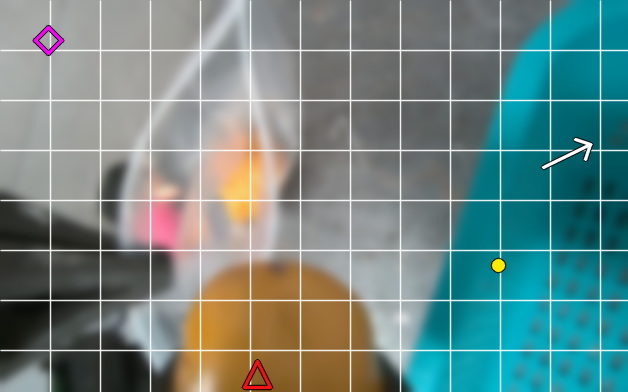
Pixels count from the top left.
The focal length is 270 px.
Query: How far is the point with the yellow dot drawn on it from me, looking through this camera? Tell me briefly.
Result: The camera is 15.4 centimeters from the point with the yellow dot drawn on it.
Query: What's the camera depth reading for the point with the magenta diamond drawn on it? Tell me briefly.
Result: It's about 38.4 centimeters away.
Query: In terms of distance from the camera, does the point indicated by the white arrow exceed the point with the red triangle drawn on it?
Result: yes
